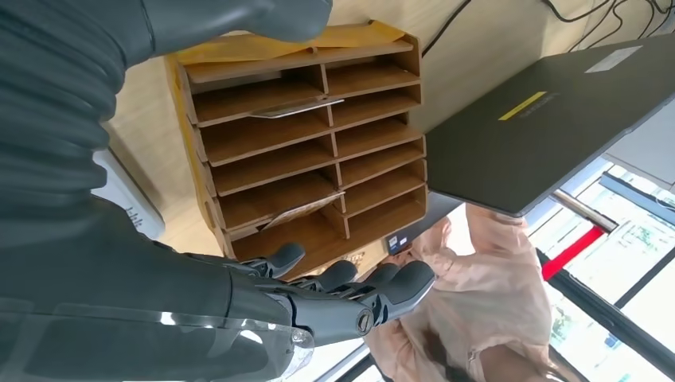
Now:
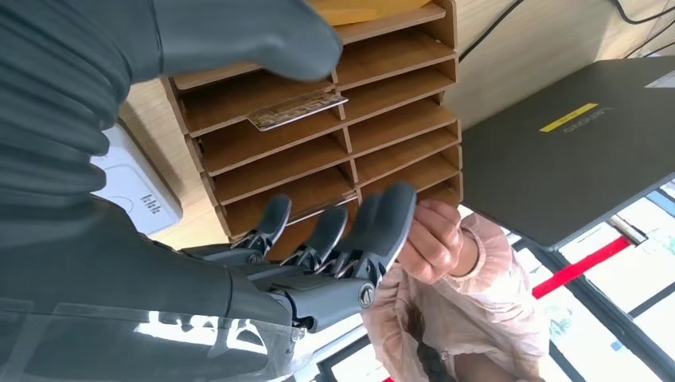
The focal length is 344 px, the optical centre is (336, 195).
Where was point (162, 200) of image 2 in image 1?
[144, 213]
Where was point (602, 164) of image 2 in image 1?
[555, 139]
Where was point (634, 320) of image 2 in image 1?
[620, 310]
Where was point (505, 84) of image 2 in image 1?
[463, 83]
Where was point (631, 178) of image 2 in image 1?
[581, 147]
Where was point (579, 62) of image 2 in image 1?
[526, 60]
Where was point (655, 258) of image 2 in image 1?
[629, 246]
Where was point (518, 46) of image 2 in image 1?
[469, 47]
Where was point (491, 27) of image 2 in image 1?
[442, 30]
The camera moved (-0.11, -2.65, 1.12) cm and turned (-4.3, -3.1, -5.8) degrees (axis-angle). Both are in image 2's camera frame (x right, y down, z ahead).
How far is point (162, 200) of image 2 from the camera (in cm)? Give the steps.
Match in image 1: (144, 213)
Lens distortion: small
Without the rotation = (144, 213) rotated by (4.3, 3.1, 5.8) degrees = (168, 169)
Parallax in y = 169 − 200 = -31 px
Pixels from centre = 169 − 195 = -26 px
Depth = (focal length × move down − pixels from centre × move ahead) / parallax = (344 × (-2.65) − (-26) × 1.12) / (-31) = (-911.6 − (-29.12)) / (-31) = -882.48 / (-31) = 28.5 cm
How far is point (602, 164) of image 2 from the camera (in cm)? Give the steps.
Match in image 1: (555, 139)
Lens distortion: small
Without the rotation = (555, 139) rotated by (4.3, 3.1, 5.8) degrees = (591, 134)
Parallax in y = 134 − 164 = -30 px
Pixels from centre = 134 − 195 = -61 px
Depth = (focal length × move down − pixels from centre × move ahead) / parallax = (344 × (-2.65) − (-61) × 1.12) / (-30) = (-911.6 − (-68.32)) / (-30) = -843.28 / (-30) = 28.1 cm
